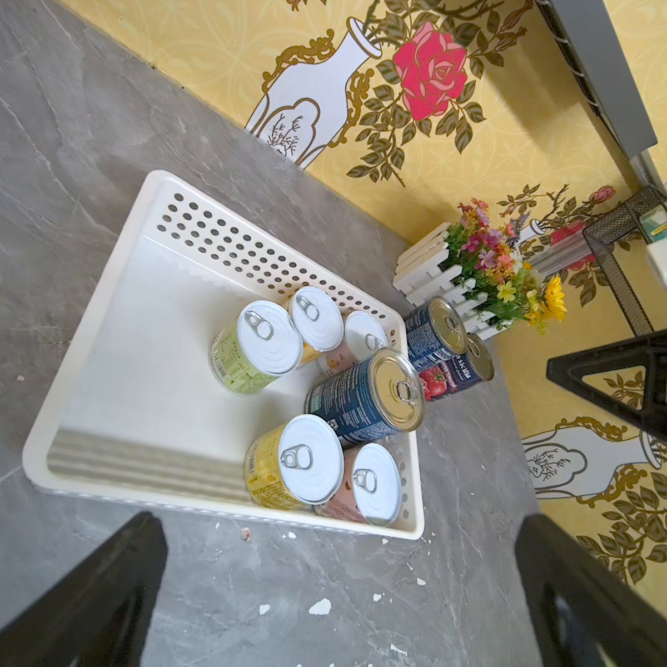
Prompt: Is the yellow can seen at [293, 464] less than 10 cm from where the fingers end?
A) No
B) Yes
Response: A

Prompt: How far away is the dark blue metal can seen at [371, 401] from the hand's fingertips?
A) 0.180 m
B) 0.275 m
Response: B

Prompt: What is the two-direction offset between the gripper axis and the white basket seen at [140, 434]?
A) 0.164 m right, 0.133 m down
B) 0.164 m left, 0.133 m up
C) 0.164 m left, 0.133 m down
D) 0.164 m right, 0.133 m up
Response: C

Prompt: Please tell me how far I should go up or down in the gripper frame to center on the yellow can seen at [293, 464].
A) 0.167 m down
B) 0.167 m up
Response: A

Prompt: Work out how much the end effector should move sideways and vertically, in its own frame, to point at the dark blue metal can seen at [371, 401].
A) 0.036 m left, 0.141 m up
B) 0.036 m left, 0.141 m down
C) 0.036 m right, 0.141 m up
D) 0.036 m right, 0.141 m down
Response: D

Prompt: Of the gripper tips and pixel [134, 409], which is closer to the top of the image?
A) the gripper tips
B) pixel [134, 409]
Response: B

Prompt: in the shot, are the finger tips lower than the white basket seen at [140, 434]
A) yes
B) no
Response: A

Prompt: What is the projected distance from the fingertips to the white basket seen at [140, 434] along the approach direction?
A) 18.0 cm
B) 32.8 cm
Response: A

